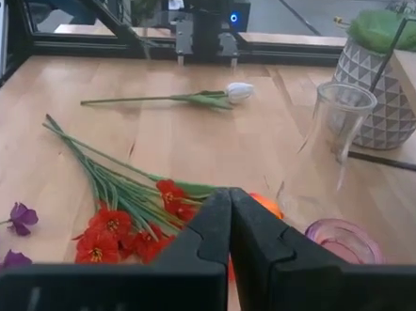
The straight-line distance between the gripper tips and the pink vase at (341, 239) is 62 mm.
